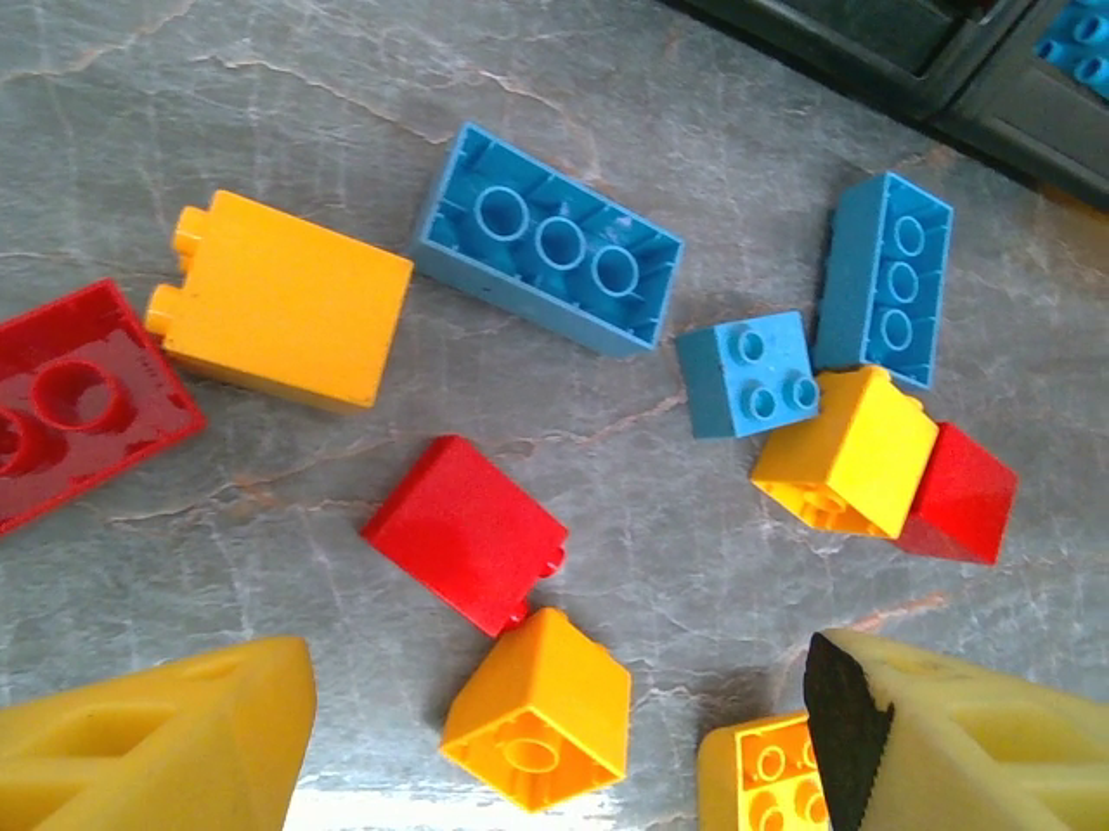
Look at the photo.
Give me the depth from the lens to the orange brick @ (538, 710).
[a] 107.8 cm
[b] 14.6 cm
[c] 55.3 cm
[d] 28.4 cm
[b] 14.6 cm
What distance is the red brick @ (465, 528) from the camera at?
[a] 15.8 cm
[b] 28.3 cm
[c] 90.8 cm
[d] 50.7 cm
[a] 15.8 cm
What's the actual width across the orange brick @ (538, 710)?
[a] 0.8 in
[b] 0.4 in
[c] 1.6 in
[c] 1.6 in
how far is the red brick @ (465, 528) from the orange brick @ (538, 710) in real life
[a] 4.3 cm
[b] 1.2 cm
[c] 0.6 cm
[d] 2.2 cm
[a] 4.3 cm
